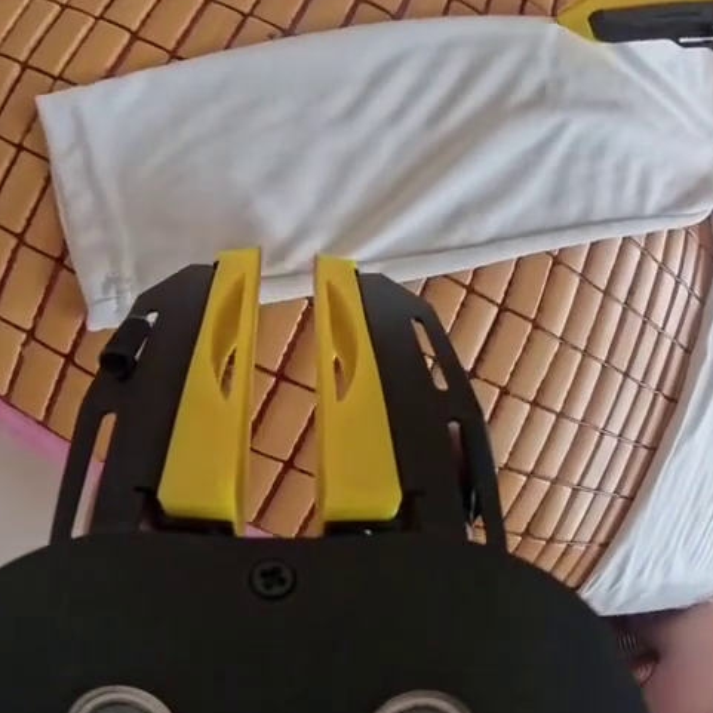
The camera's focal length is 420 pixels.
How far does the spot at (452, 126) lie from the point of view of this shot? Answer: 10.0 inches
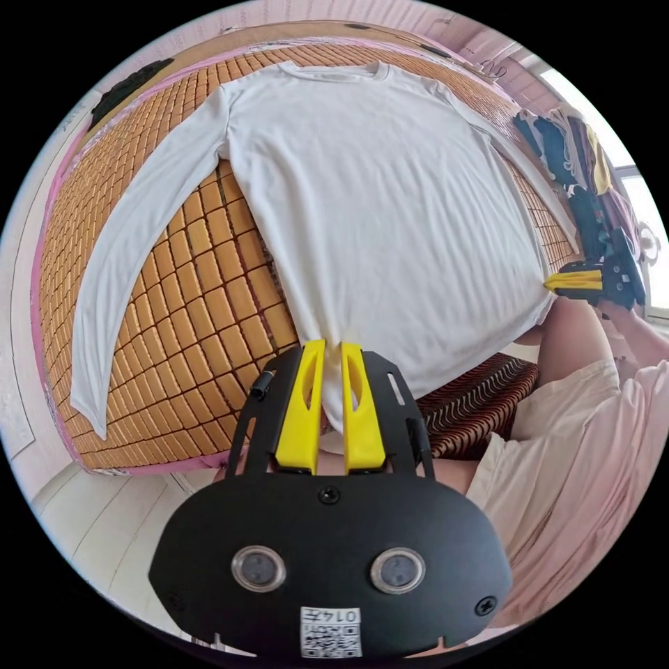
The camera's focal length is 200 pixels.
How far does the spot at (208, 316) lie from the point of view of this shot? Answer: 8.0 inches
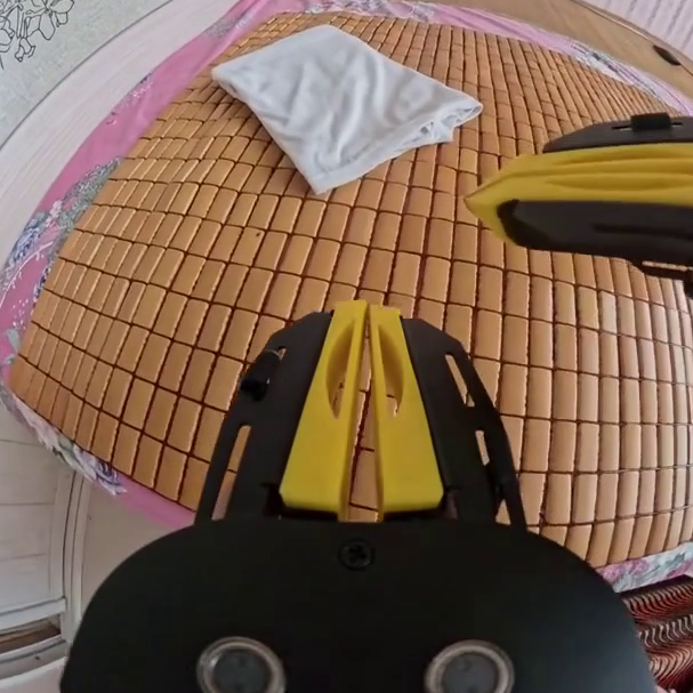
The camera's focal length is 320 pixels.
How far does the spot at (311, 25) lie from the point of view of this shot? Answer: 21.0 inches
